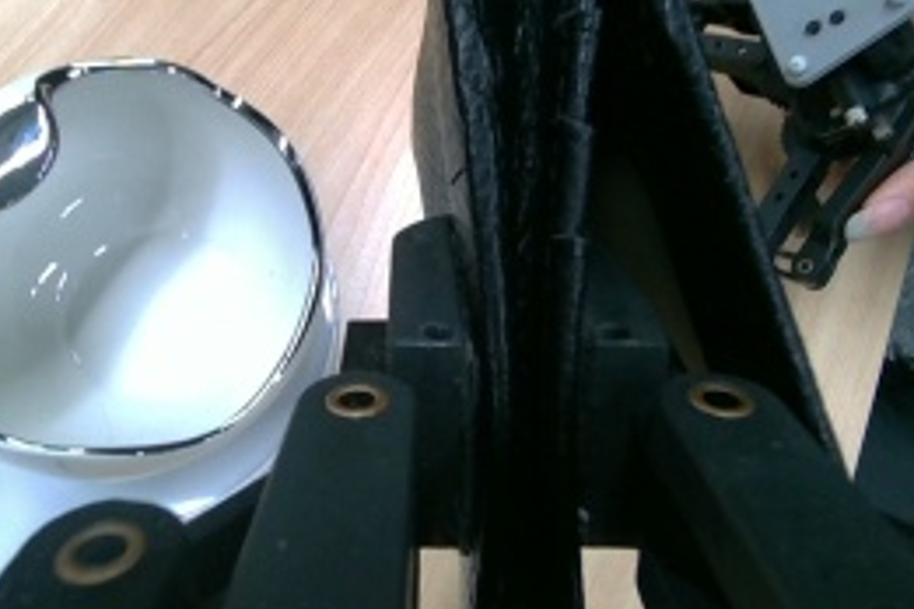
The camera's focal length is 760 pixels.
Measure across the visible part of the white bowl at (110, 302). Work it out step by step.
Real span ≈ 12.2 cm
Edges: (59, 72), (143, 469)
Span in the image = √((143 − 59)² + (469 − 72)²) = 406 px
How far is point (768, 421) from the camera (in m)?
0.067
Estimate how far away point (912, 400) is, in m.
0.406
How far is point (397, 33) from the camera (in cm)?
38.9
